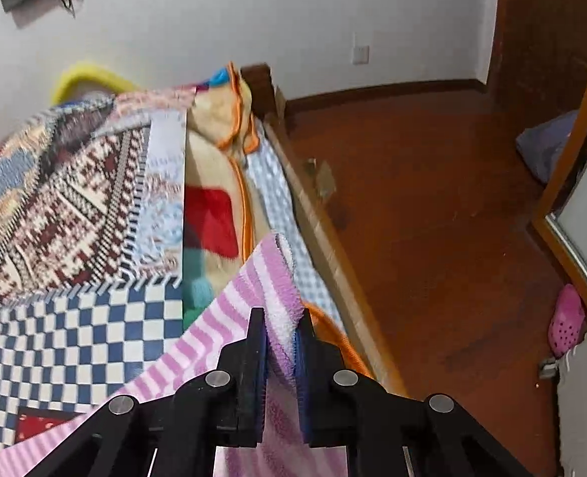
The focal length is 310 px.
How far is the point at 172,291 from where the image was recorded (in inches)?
8.53

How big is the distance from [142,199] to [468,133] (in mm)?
1421

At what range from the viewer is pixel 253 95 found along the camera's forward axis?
2.199 feet

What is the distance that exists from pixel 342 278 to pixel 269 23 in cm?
119.2

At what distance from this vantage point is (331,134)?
126.2 centimetres

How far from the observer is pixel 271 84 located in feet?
2.257

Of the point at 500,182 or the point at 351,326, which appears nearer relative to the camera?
the point at 351,326

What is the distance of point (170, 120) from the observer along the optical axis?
1.223 ft

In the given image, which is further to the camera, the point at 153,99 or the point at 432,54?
the point at 432,54

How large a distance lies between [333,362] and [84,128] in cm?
56.8

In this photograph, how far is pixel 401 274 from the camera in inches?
32.25

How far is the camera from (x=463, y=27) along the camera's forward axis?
1240 millimetres

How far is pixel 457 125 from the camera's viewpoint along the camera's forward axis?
1261 mm

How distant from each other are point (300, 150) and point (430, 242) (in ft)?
2.069

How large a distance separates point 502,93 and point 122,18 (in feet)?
6.305

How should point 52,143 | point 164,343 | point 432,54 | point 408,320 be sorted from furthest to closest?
point 432,54 → point 408,320 → point 52,143 → point 164,343

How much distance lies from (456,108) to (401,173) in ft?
2.313

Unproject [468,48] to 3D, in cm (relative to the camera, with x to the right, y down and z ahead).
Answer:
(104.6, -111.2, 134.8)

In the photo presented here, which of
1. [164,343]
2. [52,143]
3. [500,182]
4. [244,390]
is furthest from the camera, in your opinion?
[500,182]

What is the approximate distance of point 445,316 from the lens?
72.7cm

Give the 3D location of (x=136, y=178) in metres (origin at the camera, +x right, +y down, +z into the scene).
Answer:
(-0.178, -0.070, 0.316)

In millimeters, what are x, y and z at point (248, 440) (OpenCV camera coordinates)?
(-10, 50, 64)
